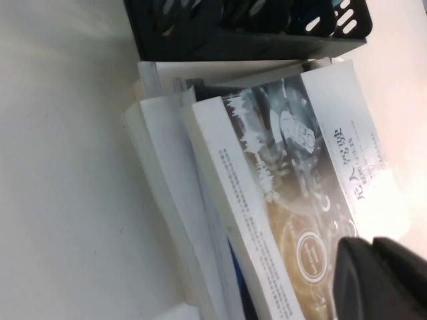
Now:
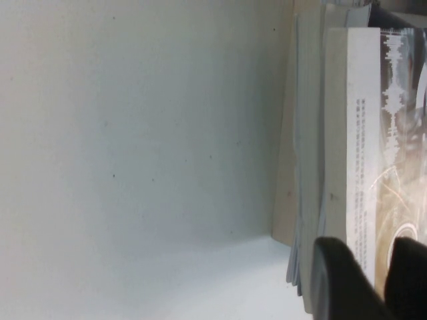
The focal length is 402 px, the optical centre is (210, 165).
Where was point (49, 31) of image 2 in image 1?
out of view
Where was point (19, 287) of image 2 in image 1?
out of view
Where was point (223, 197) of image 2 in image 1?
[138, 272]
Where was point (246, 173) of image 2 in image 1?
[155, 242]
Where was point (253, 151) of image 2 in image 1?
[156, 220]
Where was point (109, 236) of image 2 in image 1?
out of view
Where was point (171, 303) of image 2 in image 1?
out of view
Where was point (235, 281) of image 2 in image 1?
out of view
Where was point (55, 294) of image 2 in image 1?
out of view
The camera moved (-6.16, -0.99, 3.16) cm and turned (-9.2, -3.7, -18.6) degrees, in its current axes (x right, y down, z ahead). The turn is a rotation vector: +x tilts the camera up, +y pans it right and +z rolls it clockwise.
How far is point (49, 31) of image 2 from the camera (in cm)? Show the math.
Match in image 1: out of view, so can't triangulate
Estimated depth ~ 21.4 cm
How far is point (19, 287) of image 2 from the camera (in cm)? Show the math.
Match in image 1: out of view, so can't triangulate
Estimated depth ~ 21.3 cm
